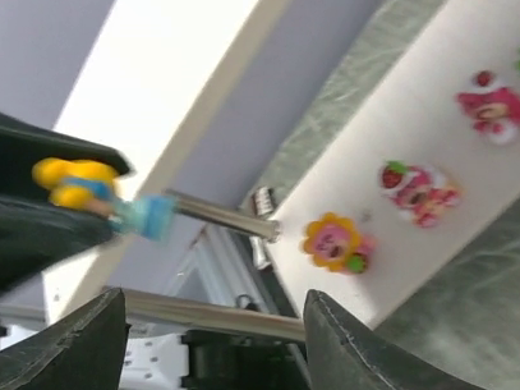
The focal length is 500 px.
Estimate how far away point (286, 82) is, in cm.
71.2
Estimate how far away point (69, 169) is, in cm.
20.0
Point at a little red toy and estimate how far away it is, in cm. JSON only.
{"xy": [422, 191], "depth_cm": 42.4}
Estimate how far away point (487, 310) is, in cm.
46.1
